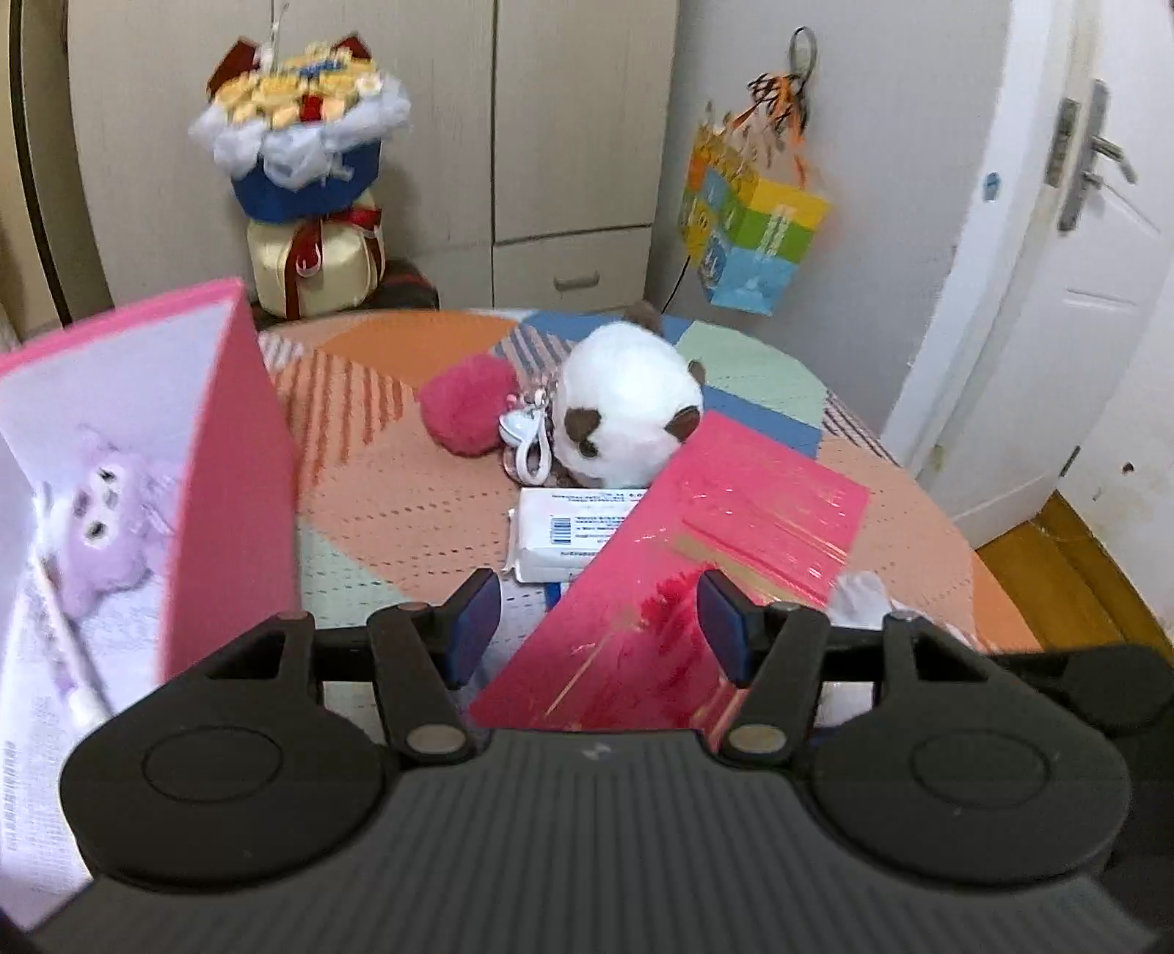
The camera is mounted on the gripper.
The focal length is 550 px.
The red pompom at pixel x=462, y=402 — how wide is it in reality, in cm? 5.6
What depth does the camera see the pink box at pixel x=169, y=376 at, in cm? 21.9
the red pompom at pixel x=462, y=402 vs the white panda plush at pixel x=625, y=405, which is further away red pompom
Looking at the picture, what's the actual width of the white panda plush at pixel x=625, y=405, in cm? 6.6
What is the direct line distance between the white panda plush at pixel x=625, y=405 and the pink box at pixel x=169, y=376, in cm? 23.3
